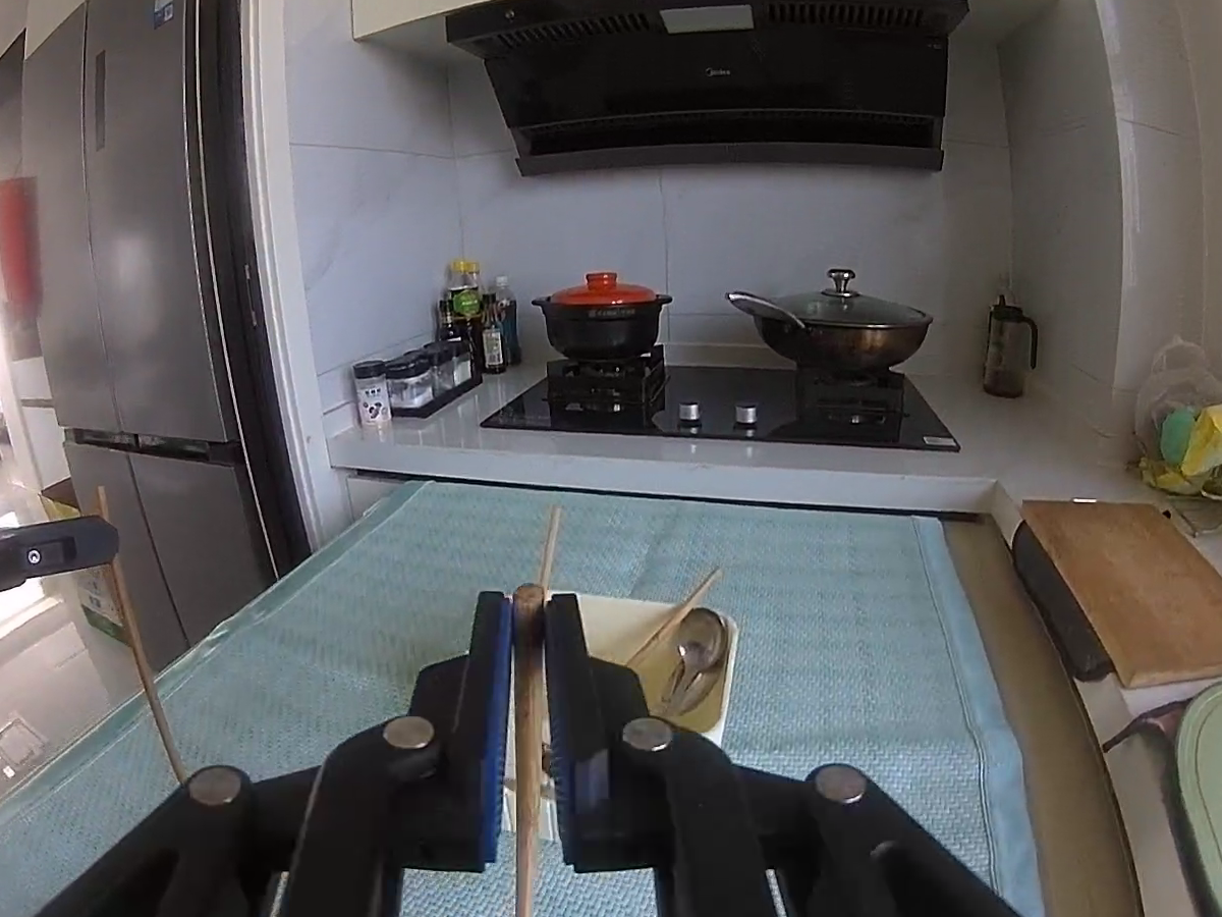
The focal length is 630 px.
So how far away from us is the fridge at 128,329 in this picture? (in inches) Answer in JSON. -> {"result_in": 43.4}
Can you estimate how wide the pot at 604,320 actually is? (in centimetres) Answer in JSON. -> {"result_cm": 20.0}
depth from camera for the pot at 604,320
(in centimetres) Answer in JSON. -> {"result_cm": 104.0}
